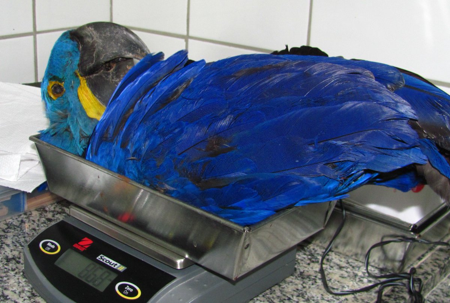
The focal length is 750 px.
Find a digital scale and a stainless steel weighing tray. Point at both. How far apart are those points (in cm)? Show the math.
Digital scale: at (155, 243), depth ≈ 75.7 cm
Stainless steel weighing tray: at (173, 218), depth ≈ 71.5 cm
Difference in the image plane ≈ 3.6 cm
Depth difference = 75.7 - 71.5 = 4.2 cm
Total distance = √(difference in the image plane² + depth difference²) = √(3.6² + 4.2²) = 5.5 cm
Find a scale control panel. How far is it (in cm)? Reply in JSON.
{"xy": [94, 267], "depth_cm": 75.2}
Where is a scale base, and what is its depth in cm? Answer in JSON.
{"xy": [172, 291], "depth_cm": 71.7}
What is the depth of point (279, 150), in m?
0.69
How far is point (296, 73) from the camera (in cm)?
72.8
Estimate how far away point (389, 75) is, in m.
0.73
